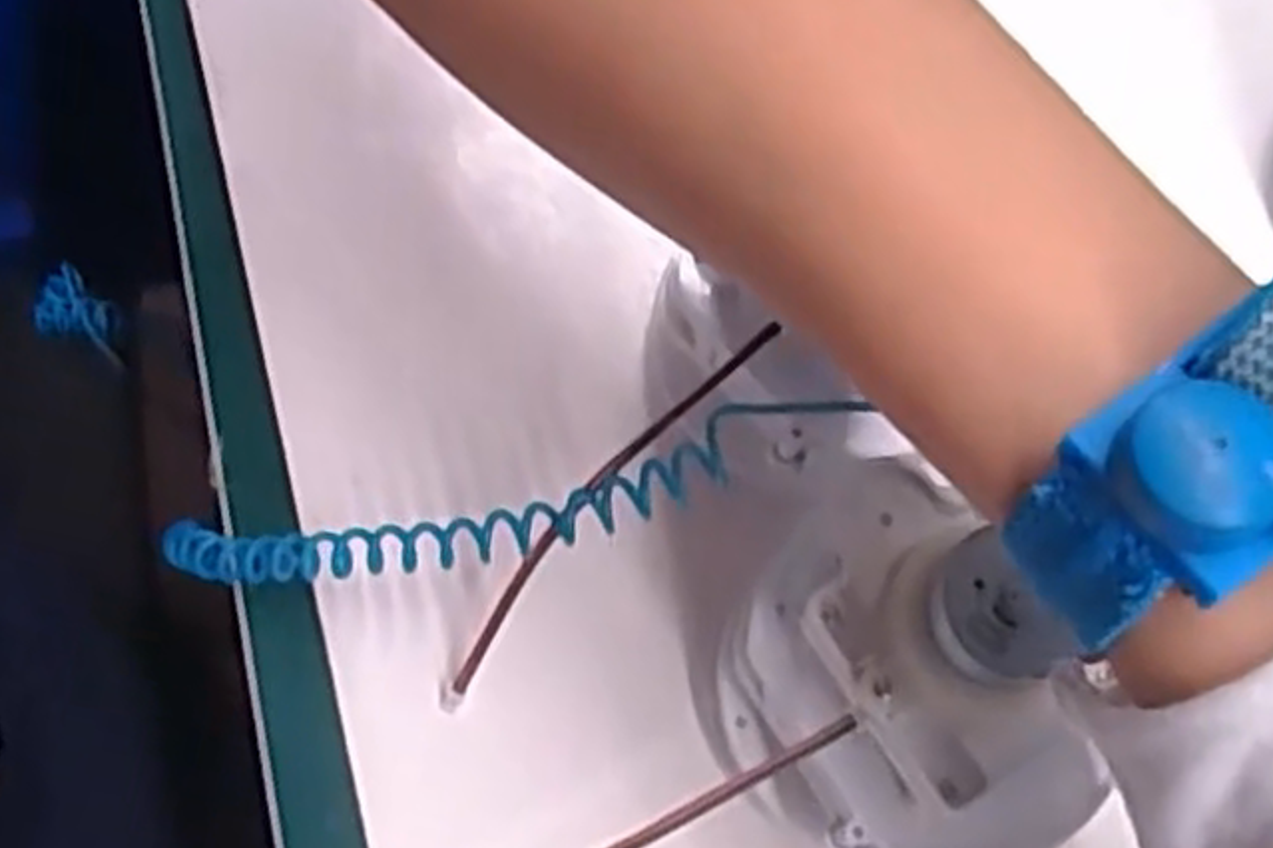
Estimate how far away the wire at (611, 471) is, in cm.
26.5
